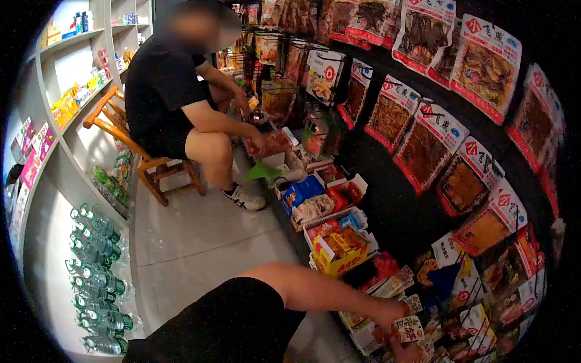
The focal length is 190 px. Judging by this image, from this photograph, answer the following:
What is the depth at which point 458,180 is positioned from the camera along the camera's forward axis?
37.3 centimetres

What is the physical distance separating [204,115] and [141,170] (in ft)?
2.013

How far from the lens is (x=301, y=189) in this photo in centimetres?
84.4

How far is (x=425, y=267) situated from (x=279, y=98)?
115.5 cm

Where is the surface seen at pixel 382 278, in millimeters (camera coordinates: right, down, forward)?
(378, 407, 585)

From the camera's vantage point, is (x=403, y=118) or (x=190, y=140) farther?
(x=190, y=140)

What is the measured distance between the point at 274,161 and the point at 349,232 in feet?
1.904

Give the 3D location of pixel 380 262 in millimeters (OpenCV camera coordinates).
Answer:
(385, 364, 645)

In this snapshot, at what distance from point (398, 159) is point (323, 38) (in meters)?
0.640

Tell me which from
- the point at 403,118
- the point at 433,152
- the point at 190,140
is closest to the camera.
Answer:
the point at 433,152

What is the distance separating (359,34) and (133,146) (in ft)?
3.452

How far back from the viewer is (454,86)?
0.897 feet

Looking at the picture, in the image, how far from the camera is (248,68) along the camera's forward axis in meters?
1.611

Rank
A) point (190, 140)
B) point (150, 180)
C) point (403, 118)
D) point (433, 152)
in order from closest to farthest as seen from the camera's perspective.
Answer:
point (433, 152) → point (403, 118) → point (190, 140) → point (150, 180)

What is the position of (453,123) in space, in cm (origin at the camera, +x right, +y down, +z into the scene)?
(42.9, -13.6, 32.2)

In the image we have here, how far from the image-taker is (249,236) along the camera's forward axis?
4.128ft

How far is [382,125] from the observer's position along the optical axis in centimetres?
58.0

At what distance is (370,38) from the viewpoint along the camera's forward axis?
1.183 ft

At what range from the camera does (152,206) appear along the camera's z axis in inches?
37.30

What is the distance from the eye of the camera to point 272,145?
38.98 inches

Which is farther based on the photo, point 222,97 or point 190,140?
point 222,97

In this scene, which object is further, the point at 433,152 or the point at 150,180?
the point at 150,180

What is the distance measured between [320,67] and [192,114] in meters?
0.560
